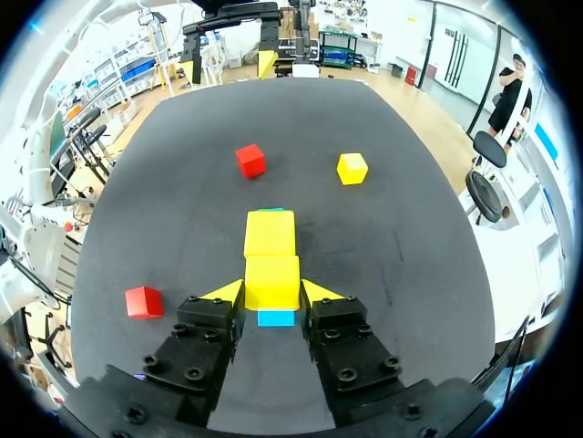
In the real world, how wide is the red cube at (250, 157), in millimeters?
33 mm.
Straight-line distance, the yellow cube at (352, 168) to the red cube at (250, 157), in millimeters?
133 mm.
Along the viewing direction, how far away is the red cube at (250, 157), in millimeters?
241 mm.
